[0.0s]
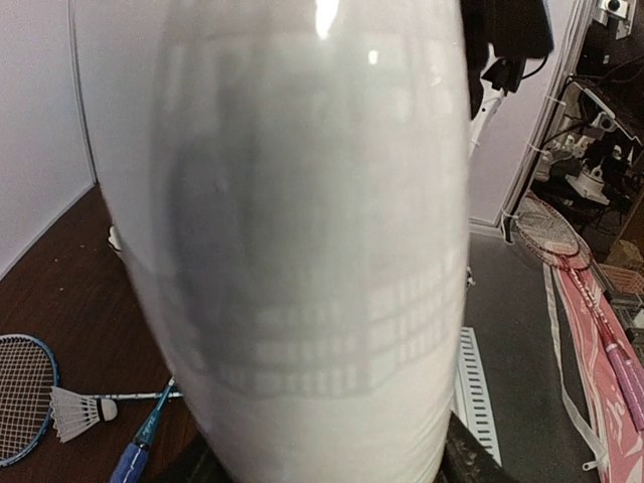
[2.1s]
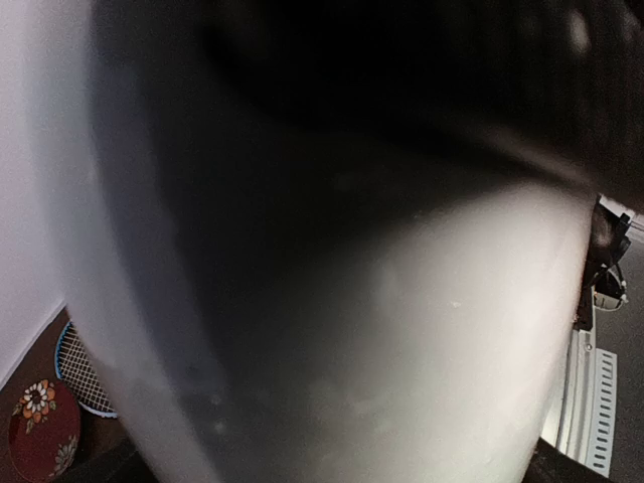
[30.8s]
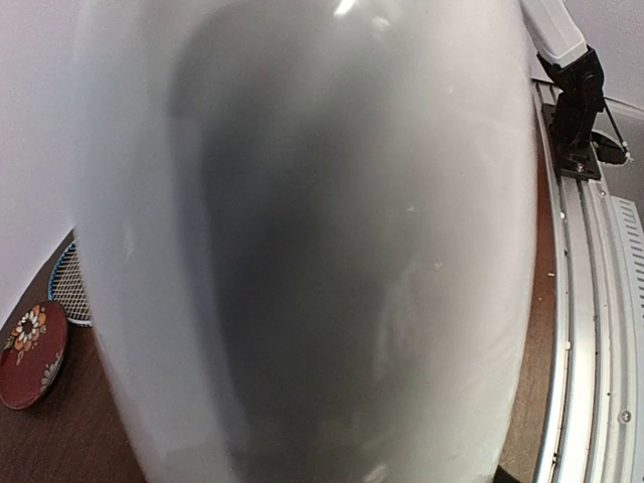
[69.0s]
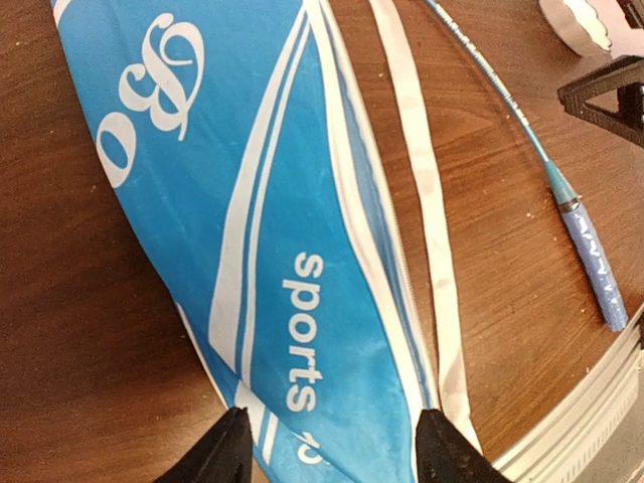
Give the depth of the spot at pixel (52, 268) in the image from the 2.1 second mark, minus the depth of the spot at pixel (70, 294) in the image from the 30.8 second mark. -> 3.2 inches
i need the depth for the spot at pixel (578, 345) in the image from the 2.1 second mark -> 14.3 inches
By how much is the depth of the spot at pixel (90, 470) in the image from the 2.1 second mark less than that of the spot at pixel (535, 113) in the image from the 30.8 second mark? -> 16.3 inches
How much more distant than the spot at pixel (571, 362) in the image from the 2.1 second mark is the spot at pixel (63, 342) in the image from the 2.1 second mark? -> 2.3 inches
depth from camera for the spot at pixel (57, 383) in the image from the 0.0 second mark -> 12.4 inches
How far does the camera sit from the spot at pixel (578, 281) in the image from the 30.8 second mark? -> 10.7 inches
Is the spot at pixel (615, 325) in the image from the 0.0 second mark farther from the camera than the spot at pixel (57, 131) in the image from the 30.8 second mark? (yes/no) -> yes
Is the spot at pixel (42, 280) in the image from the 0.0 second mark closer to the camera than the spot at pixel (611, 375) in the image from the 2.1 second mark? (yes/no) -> no
